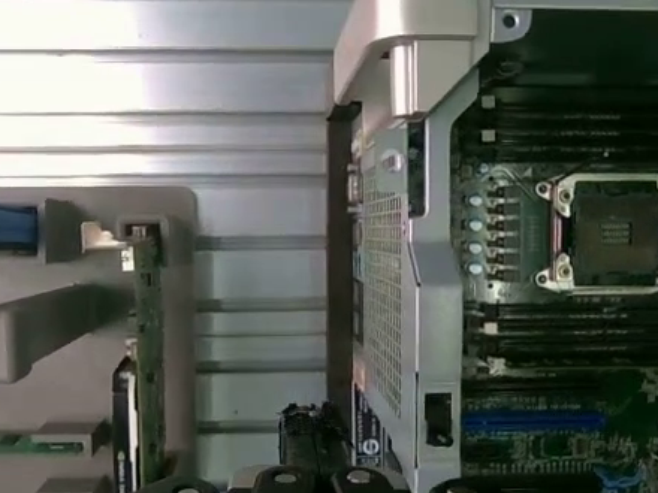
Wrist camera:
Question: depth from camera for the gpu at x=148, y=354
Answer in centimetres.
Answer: 30.3 centimetres

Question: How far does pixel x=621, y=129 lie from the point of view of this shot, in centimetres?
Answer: 37.7 centimetres

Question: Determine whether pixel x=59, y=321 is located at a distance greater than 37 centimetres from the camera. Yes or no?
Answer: no

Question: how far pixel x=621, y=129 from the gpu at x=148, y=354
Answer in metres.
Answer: 0.313 metres

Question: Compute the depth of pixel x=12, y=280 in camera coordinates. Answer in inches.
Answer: 13.9 inches

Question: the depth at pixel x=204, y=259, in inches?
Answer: 14.7 inches

